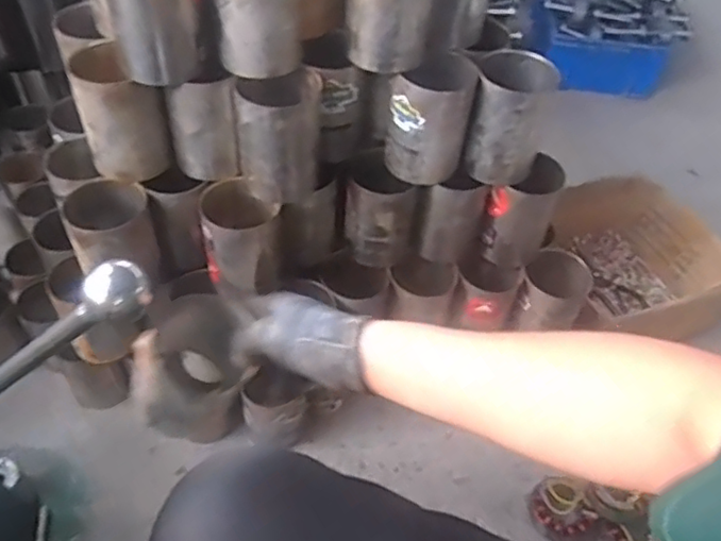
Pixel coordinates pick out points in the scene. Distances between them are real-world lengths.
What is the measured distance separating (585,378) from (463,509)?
55.7cm

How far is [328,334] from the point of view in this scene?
51.0 cm

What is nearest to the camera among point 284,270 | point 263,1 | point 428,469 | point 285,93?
point 263,1

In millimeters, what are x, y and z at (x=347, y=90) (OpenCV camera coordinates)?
(-15, -205, 737)

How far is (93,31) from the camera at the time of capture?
734 mm

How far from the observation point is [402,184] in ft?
2.63

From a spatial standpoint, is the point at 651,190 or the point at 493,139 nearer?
the point at 493,139

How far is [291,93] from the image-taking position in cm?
72.3

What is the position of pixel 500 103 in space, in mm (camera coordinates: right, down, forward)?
(156, -186, 721)

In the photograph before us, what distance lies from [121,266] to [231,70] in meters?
0.45

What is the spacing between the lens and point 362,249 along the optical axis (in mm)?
846

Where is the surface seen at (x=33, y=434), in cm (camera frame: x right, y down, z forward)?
(-50.8, 25.4, 99.8)

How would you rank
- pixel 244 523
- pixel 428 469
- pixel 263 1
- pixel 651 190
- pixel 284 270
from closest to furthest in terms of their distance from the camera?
1. pixel 244 523
2. pixel 263 1
3. pixel 284 270
4. pixel 428 469
5. pixel 651 190

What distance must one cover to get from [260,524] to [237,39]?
47.2 cm

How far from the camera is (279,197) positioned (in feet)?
2.44

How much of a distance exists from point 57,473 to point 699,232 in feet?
3.57

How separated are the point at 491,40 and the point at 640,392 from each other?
52.3cm

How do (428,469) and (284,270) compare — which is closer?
(284,270)

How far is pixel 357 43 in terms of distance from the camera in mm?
701

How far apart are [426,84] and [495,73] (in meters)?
0.08

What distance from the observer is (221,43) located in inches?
26.36

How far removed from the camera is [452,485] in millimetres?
940
